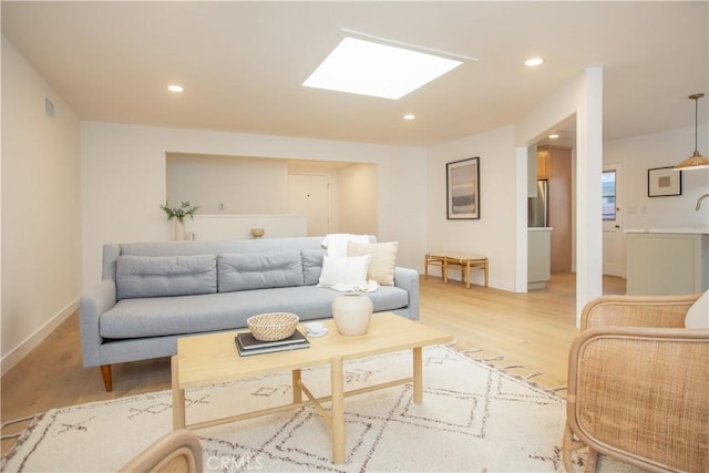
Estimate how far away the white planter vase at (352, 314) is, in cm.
183.1
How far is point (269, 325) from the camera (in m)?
1.71
